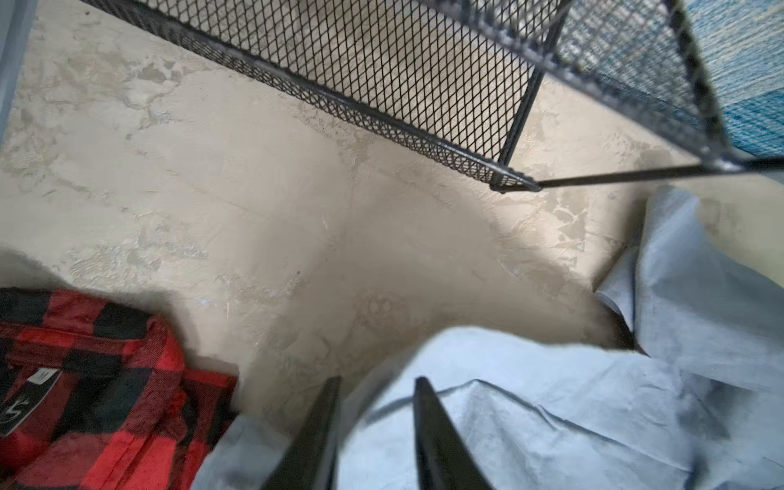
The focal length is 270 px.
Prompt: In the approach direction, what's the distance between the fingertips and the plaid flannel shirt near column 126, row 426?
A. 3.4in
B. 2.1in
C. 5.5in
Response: B

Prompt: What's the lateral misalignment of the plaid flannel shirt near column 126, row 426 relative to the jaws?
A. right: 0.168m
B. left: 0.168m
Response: B

